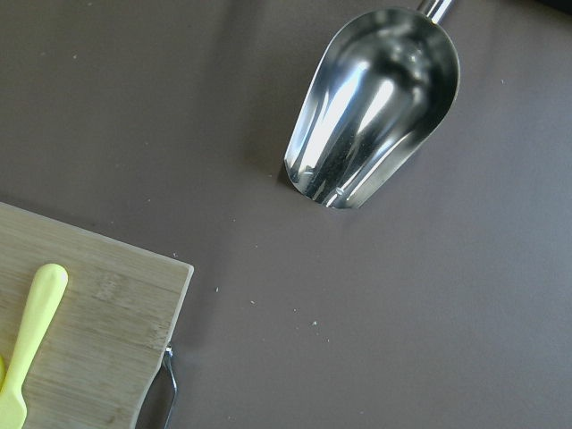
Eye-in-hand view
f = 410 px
The distance of the surface at (162,25) from the metal scoop at (374,108) is about 17.6 centimeters.
The distance of the surface at (514,38) from the surface at (272,95) is about 20.3 centimeters.
The distance of the surface at (335,227) from the surface at (182,105) is about 15.3 centimeters.
The distance of the surface at (526,45) from the surface at (486,134) is about 8.1 centimeters.
The surface at (514,38) sits 33.5 centimeters from the camera.
Measured from the camera, the surface at (335,227) is 32.8 centimeters away.
The depth of the metal scoop at (374,108) is 30.5 centimeters.
The distance between the lens and the surface at (486,134) is 33.4 centimeters.
